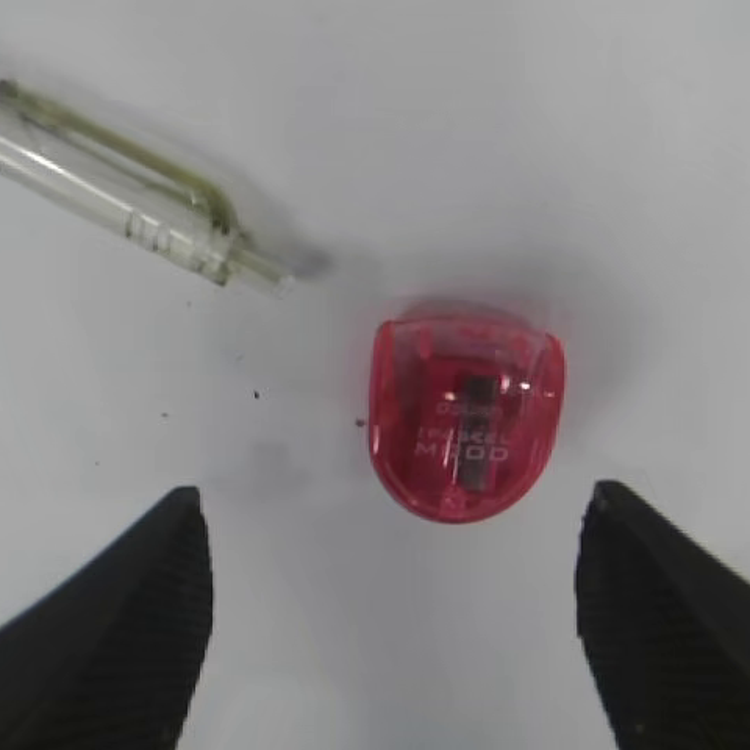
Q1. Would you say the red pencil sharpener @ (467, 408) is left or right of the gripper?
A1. right

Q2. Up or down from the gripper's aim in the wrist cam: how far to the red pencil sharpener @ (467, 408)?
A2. up 0.3 centimetres

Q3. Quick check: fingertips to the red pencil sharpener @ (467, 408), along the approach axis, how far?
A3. about 2.6 centimetres

